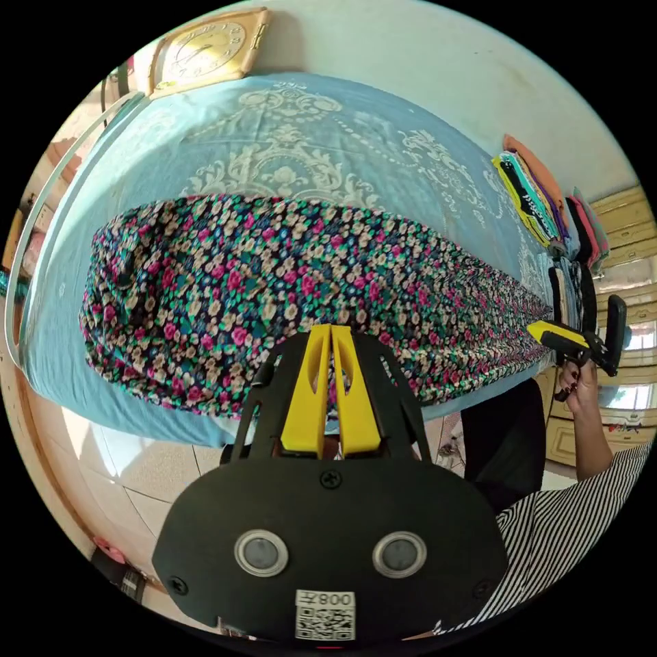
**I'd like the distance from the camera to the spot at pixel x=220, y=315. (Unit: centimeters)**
18.8

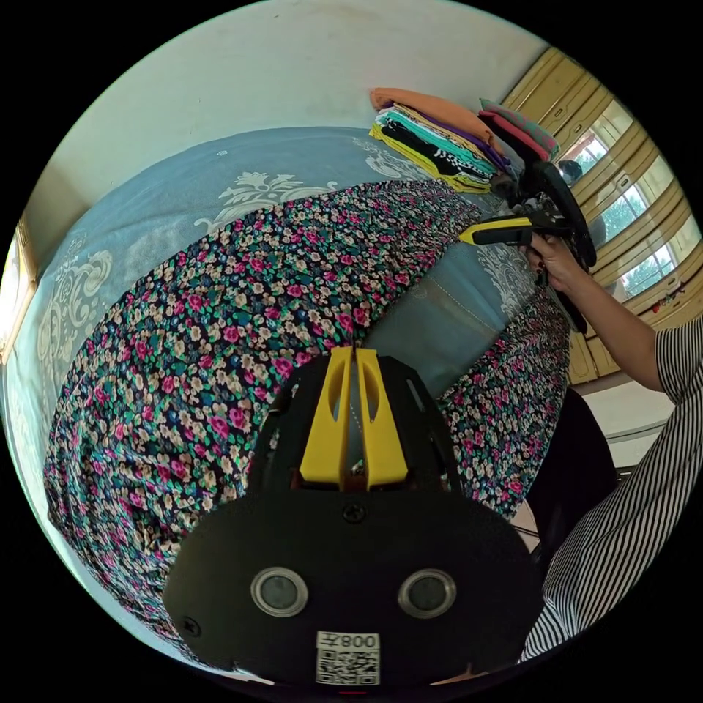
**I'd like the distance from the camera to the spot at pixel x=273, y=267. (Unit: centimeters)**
21.5

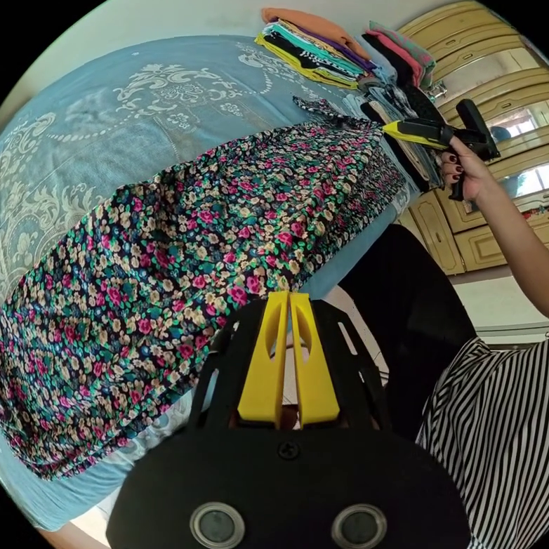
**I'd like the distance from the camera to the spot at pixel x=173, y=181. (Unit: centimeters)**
21.8

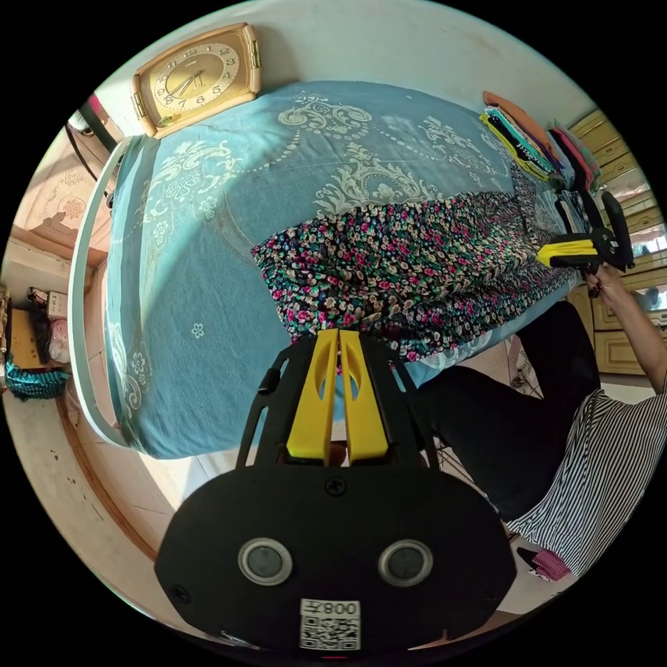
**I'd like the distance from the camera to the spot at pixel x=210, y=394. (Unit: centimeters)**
25.4

